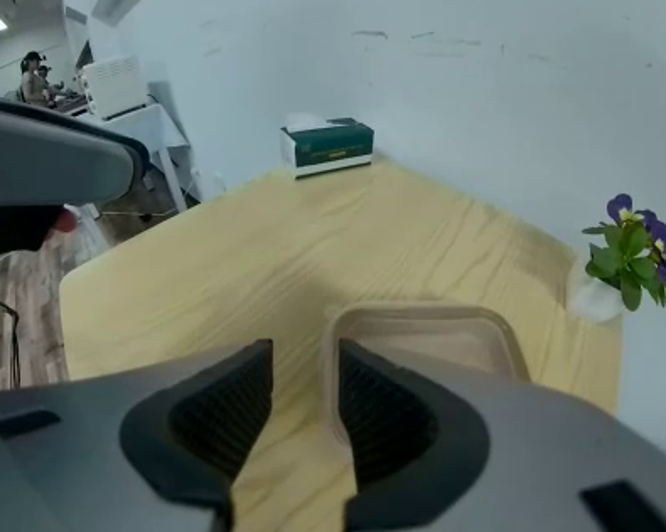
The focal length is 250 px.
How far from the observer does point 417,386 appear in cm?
7.8

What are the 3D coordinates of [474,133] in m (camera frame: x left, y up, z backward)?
(-0.247, 0.214, -0.371)

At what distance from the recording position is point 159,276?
27.9cm

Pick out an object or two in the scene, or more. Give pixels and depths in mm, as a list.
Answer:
- bowl [425, 335]: 255 mm

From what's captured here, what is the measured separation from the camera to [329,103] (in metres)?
0.50

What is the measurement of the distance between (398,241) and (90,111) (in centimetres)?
162.3

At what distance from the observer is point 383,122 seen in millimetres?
459

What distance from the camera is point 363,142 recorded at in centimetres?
43.0

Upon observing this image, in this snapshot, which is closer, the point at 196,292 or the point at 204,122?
the point at 196,292

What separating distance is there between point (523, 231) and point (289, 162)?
1.361ft

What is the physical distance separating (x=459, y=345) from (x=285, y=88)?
657mm

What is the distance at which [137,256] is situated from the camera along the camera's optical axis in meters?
0.29

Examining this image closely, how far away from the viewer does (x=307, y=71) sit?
0.48 m

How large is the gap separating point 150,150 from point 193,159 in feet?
0.74

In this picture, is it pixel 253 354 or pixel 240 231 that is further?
pixel 240 231

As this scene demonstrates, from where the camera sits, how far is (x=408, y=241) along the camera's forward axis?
1.118 ft

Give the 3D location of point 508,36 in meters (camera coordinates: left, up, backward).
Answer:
(-0.269, 0.315, -0.243)

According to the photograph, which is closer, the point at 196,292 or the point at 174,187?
the point at 196,292
